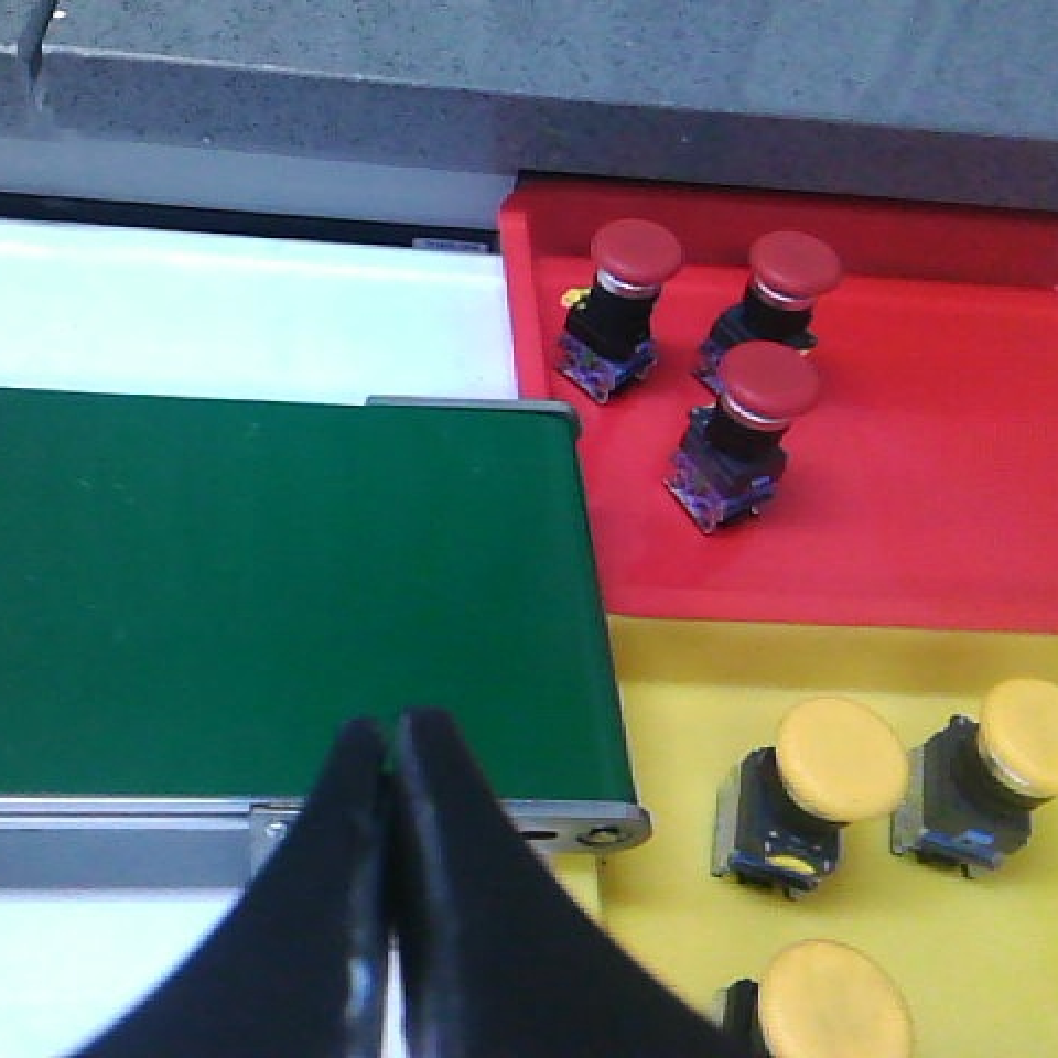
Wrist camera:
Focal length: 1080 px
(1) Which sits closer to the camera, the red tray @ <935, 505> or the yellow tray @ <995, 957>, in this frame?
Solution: That's the yellow tray.
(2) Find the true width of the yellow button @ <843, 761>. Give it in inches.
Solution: 1.4 in or so.
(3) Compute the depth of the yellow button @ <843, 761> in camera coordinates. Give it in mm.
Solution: 310 mm, roughly.
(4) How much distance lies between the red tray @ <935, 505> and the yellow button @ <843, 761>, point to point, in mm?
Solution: Approximately 207 mm.
